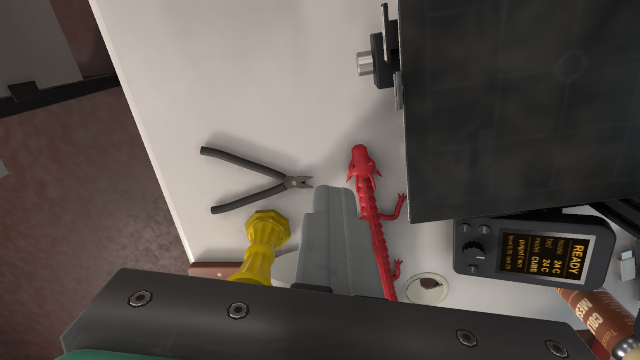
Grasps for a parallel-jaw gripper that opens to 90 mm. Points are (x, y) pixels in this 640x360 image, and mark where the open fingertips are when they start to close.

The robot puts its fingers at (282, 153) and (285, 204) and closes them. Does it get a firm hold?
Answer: Yes

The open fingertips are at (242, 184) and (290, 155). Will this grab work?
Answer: Yes

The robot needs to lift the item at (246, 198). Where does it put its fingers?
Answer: [[264, 156], [264, 204]]

